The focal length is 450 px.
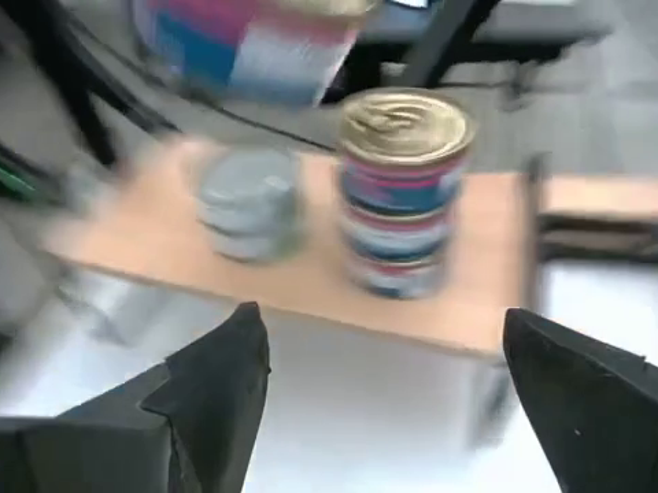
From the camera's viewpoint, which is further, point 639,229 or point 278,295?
point 639,229

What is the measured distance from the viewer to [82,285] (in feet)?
1.835

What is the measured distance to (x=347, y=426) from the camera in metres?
0.419

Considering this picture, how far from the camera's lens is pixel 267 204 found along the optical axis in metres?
0.318

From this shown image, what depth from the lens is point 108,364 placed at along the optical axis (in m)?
0.484

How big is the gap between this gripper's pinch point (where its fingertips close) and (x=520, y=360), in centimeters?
3.0

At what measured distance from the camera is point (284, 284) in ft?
1.138

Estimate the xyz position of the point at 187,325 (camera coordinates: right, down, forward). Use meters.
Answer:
(-0.163, 0.091, 0.518)

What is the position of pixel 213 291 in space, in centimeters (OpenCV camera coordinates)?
(-9.0, 3.5, 35.0)

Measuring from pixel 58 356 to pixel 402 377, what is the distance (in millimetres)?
376

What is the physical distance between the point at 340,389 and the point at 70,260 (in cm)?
27.6

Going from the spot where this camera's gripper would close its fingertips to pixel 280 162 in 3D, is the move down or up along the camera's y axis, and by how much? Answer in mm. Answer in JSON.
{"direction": "up", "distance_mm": 84}

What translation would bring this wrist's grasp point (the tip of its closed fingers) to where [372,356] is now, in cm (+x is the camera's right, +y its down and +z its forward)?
(3.1, 9.9, 36.6)

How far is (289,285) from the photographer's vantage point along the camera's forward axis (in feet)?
1.133

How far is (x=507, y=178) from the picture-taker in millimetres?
421

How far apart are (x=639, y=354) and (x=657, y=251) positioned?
0.148 metres

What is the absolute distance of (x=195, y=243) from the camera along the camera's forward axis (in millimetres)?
387

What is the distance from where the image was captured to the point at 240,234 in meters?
0.335

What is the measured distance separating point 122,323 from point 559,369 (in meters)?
0.529

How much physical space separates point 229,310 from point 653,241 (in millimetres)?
532

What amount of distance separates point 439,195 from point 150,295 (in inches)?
16.52

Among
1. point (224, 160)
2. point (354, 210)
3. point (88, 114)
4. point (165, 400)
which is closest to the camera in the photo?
point (165, 400)

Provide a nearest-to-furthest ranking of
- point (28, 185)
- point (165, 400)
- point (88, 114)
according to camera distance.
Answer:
point (165, 400), point (88, 114), point (28, 185)

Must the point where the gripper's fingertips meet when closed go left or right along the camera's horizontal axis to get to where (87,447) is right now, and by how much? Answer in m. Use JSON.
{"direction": "left", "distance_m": 0.038}

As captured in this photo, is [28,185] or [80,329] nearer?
[80,329]

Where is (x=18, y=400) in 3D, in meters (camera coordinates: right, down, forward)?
(-0.316, 0.157, 0.459)

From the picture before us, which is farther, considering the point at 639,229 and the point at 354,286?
the point at 639,229
